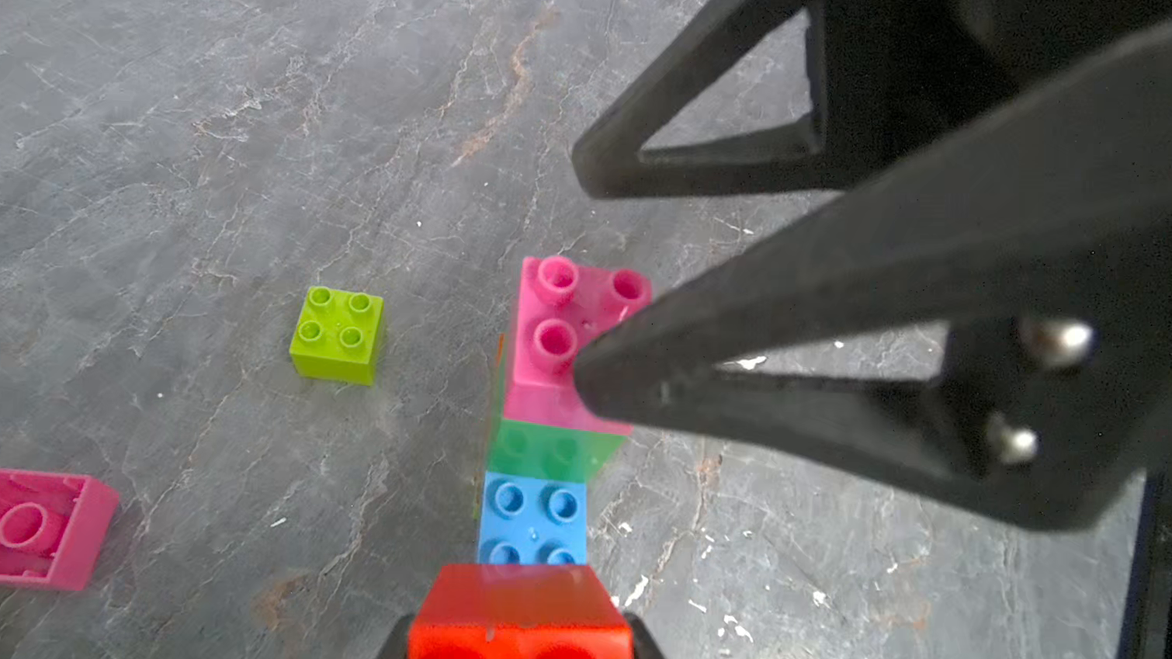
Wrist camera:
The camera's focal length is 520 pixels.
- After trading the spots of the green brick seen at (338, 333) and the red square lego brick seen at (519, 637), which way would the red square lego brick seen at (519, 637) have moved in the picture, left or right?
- left
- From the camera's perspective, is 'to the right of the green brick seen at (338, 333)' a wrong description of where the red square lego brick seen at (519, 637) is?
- no
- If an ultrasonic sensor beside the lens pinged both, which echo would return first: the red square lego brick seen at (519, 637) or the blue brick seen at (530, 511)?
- the red square lego brick
